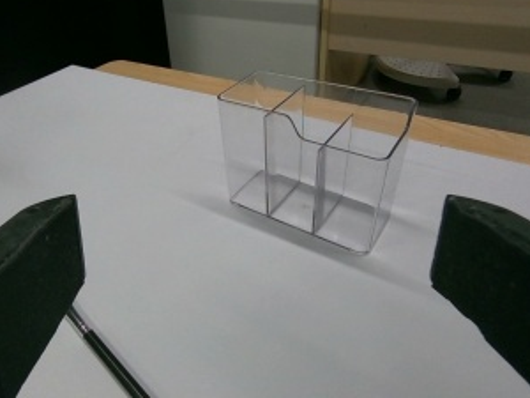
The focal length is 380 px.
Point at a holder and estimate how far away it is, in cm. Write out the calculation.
Pixel: (295, 179)
Edge pixels: (286, 223), (322, 81)
Span in the image = √((322 − 286)² + (223 − 81)²) = 146 px
Real span ≈ 11.3 cm
Distance from the camera = focal length × real span / span in the image = 380 × 11.3 / 146 = 29.4 cm
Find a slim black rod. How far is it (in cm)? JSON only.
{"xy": [119, 372], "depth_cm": 22.3}
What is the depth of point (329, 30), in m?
1.443
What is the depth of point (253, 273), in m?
0.276
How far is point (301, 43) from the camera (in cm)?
151.0
